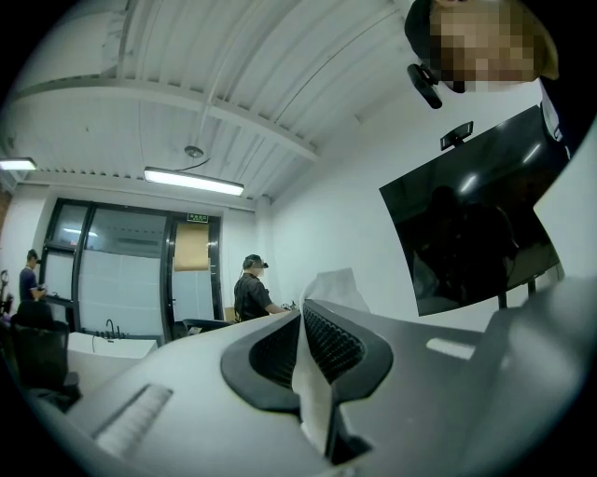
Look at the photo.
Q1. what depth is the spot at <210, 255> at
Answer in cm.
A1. 223.1 cm from the camera.

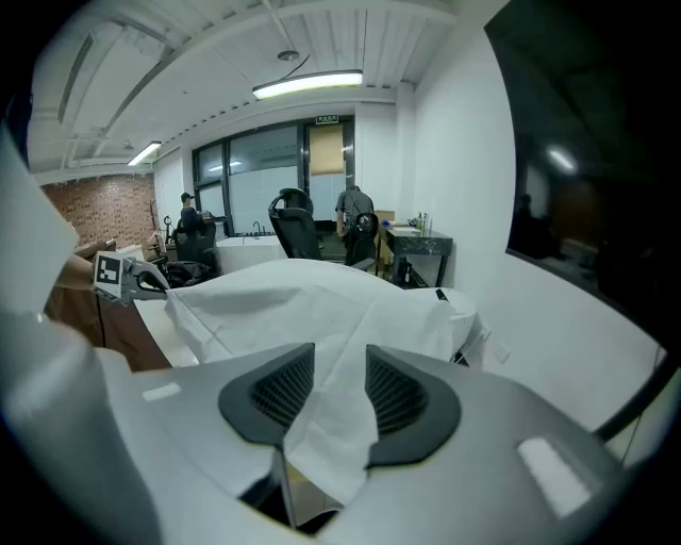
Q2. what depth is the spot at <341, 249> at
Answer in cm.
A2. 308.1 cm from the camera.

